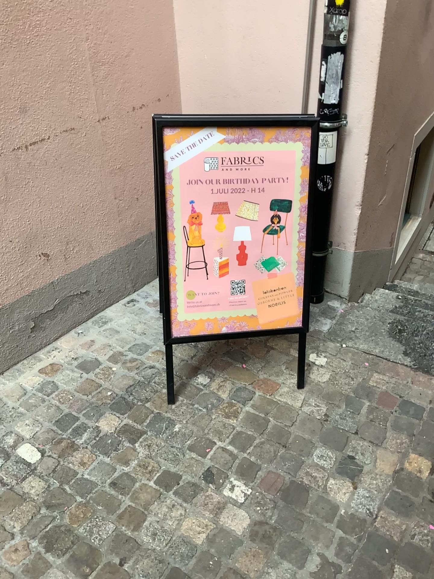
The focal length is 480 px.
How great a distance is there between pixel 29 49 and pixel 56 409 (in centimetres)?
142

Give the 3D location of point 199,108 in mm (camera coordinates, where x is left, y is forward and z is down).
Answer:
(94, 2645, -960)

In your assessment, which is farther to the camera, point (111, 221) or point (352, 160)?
point (111, 221)

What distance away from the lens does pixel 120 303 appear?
2697mm

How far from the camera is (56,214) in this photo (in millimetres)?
2164

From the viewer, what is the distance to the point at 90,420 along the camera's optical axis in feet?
6.38

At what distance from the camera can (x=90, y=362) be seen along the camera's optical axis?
226cm

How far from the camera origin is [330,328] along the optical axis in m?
2.61

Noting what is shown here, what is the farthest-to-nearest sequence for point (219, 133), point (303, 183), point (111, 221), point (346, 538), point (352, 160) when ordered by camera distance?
point (111, 221) → point (352, 160) → point (303, 183) → point (219, 133) → point (346, 538)

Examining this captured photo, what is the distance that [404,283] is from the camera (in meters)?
3.84

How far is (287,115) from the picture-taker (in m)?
1.90

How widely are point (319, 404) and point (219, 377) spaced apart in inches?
18.0

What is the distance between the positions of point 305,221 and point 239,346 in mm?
699

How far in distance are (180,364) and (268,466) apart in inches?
26.5

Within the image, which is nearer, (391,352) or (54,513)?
(54,513)

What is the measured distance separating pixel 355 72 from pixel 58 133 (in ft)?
4.31

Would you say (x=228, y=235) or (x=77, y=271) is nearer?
(x=228, y=235)

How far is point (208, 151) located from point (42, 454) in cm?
130

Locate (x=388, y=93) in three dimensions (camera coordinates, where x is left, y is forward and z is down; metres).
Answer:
(-0.99, 2.75, -1.09)

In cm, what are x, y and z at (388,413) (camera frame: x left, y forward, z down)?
(-73, 204, 55)

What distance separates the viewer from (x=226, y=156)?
6.07 ft

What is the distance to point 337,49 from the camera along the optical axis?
2016 millimetres

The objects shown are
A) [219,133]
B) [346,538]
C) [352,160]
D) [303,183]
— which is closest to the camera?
[346,538]
